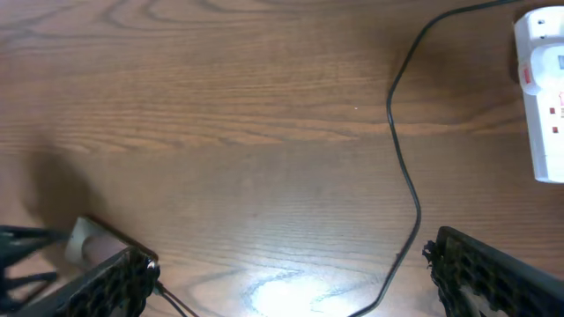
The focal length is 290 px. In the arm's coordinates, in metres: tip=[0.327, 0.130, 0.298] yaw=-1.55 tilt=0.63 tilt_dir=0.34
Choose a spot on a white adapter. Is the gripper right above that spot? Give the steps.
White adapter: at (539, 27)
Where the gripper would land: (331, 219)
Error right in the image ≈ 0.249 m
Error up in the image ≈ 0.225 m
Image right, in the arm's axes = (cos(yaw), sin(yaw)) = (cos(-1.55), sin(-1.55)) = (0.021, -1.000)
Image up, in the arm's axes = (-sin(yaw), cos(yaw)) = (1.000, 0.021)
Move = error right * image right + error up * image up = 0.249 * (0.021, -1.000) + 0.225 * (1.000, 0.021) = (0.230, -0.244) m
Goal = tip + move = (0.327, 0.130) + (0.230, -0.244) = (0.557, -0.114) m
Distance to move = sqrt(0.230^2 + (-0.244)^2) = 0.335 m
Lined up (within 0.02 m)? 0.335 >= 0.02, so no
